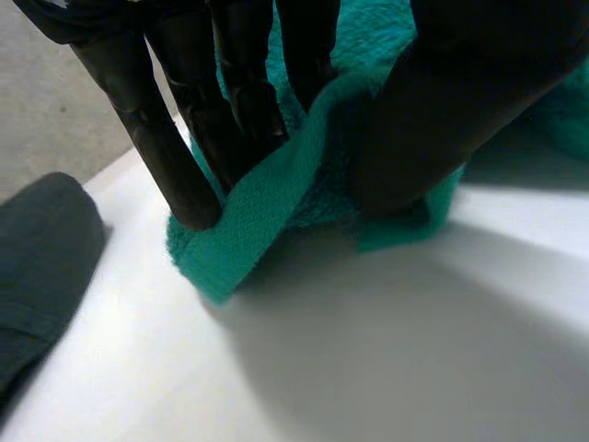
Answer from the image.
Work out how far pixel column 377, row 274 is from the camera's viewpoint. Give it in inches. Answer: 5.1 in.
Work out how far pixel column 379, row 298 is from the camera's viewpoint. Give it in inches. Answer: 4.8 in.
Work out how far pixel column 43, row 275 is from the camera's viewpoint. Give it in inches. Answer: 8.5 in.
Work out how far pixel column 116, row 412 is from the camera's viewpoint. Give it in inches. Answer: 5.3 in.
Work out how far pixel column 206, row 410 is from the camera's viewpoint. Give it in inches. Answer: 4.6 in.
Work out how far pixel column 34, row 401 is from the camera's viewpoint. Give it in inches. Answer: 6.5 in.
